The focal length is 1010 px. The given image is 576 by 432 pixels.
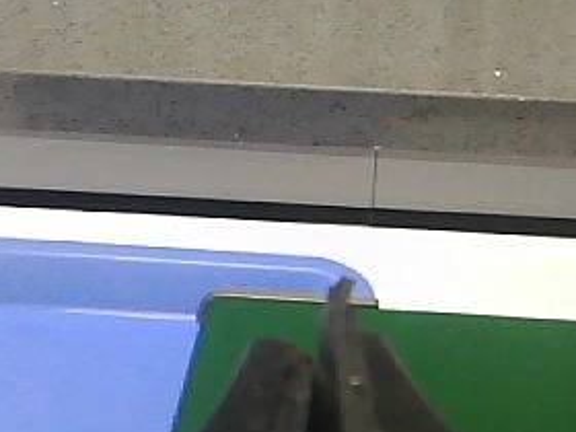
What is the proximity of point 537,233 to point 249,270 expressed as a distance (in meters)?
0.201

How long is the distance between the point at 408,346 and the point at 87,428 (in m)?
0.157

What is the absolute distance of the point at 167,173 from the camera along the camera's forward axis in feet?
2.057

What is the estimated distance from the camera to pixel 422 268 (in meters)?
0.593

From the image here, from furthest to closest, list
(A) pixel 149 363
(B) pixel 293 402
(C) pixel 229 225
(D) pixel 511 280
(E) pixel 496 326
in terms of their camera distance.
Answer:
1. (C) pixel 229 225
2. (D) pixel 511 280
3. (A) pixel 149 363
4. (E) pixel 496 326
5. (B) pixel 293 402

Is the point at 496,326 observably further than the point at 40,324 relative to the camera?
No

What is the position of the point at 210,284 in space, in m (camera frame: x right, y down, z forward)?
(-0.041, 0.037, 0.541)

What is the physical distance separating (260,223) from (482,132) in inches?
5.84

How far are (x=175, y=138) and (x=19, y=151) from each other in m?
0.099

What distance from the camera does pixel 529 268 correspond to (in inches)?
23.38

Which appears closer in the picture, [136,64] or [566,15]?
[136,64]

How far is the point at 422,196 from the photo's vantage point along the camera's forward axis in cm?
62.2

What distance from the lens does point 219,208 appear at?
2.102ft

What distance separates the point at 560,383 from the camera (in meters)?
0.411

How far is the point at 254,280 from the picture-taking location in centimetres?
54.0

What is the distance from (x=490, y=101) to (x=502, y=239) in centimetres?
9.4

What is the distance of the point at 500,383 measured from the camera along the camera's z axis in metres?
0.412

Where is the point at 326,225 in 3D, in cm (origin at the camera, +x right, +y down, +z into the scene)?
(2.4, 0.6, 63.0)

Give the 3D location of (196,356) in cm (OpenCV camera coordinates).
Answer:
(-3.8, 5.8, 42.2)

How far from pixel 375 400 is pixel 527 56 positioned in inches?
21.72

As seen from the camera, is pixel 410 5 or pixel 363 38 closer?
pixel 363 38

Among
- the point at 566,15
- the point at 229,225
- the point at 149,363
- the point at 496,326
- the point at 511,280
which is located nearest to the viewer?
the point at 496,326

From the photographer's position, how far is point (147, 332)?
0.536 metres
